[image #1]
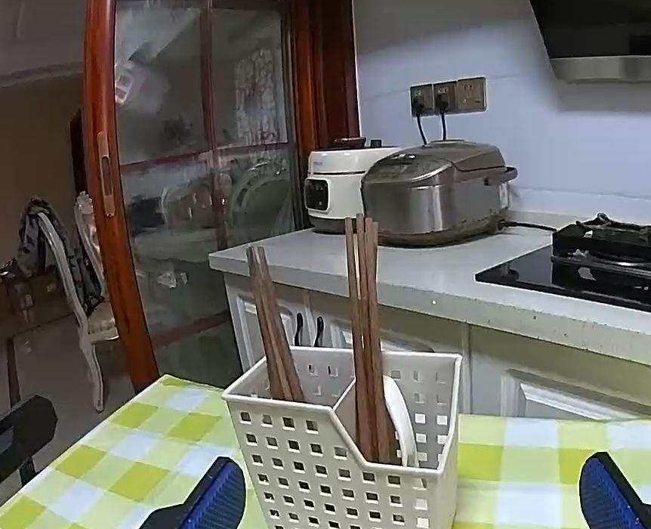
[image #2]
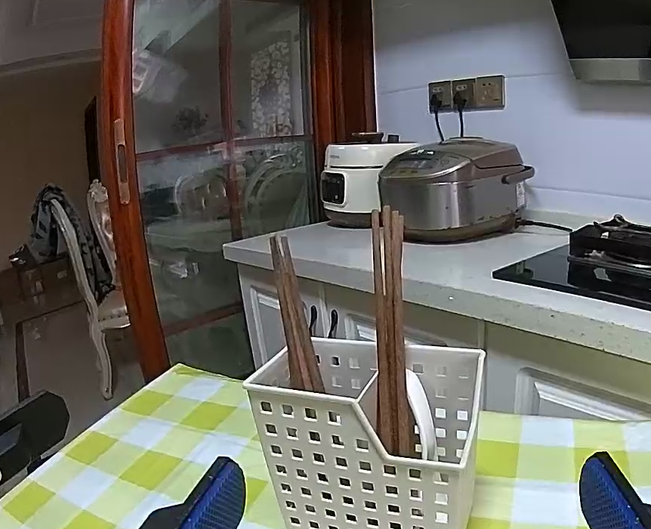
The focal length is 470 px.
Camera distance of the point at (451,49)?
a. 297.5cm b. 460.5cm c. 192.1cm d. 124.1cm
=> d.
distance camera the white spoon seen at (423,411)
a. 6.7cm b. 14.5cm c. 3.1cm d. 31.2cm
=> d.
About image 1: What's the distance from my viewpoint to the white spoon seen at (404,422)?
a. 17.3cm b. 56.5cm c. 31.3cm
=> c.
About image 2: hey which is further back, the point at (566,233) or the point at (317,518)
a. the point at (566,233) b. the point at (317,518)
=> a.
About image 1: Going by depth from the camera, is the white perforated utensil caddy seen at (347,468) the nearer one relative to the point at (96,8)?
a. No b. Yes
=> b.
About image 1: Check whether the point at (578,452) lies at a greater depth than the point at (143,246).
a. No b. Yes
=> a.
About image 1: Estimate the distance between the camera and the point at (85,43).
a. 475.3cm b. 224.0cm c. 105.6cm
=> c.
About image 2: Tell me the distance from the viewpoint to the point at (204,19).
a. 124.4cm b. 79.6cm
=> a.
